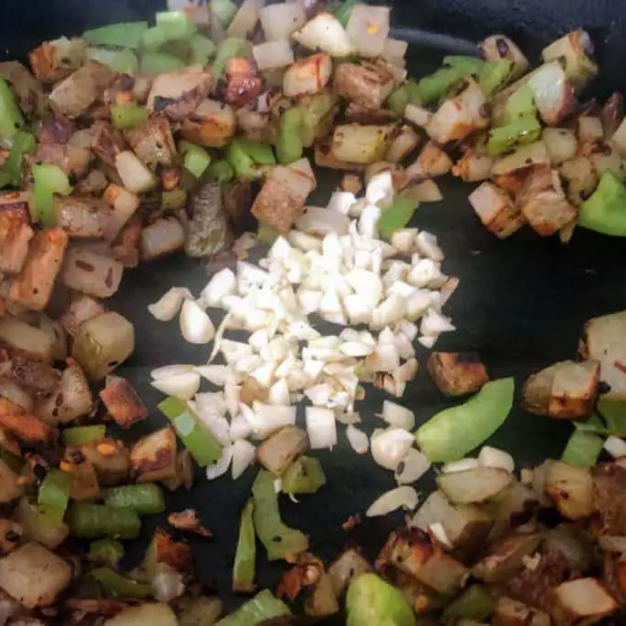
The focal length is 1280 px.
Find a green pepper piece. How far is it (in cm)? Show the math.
Location: (466, 422)
Edge pixels: (424, 453), (515, 388)
Apparent size = sqrt((515 - 424)^2 + (453 - 388)^2) = 112 px
Real size ≈ 2.9 cm
Depth = focal length * real size / apparent size = 1280 * 2.9 / 112 = 33.1 cm
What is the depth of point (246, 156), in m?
0.38
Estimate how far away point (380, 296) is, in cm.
35.9
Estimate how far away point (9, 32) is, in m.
0.38
